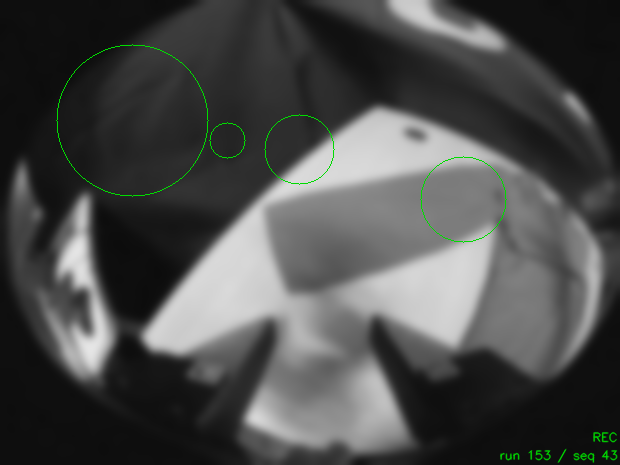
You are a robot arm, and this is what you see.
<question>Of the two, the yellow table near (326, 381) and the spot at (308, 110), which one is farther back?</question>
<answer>spot at (308, 110)</answer>
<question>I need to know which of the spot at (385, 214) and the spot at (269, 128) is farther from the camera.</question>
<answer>spot at (269, 128)</answer>
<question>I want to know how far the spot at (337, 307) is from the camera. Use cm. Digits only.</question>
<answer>18.4</answer>
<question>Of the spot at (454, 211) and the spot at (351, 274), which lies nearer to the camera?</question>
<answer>spot at (351, 274)</answer>
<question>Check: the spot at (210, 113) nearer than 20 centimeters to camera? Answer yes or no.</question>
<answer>No</answer>
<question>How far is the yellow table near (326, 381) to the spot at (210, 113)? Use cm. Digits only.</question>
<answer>65.4</answer>
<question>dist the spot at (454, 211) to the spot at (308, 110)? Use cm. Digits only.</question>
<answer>50.9</answer>
